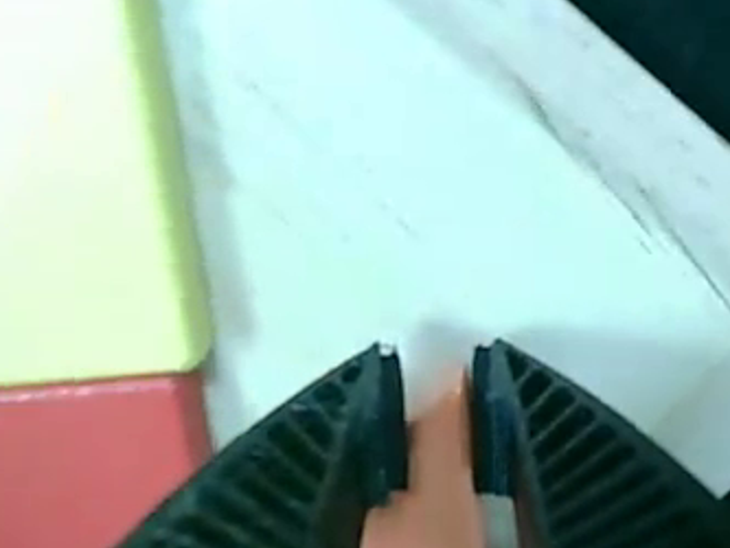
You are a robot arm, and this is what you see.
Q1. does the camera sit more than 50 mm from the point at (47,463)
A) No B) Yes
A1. B)

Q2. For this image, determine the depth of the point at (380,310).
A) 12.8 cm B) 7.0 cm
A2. A)

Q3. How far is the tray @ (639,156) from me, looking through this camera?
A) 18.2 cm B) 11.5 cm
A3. B)

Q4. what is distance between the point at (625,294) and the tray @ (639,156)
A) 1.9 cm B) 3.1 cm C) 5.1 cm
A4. A)

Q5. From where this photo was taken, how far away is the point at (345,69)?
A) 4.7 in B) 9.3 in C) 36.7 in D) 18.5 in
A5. A)

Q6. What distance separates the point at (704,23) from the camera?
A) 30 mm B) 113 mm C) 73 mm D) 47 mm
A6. B)

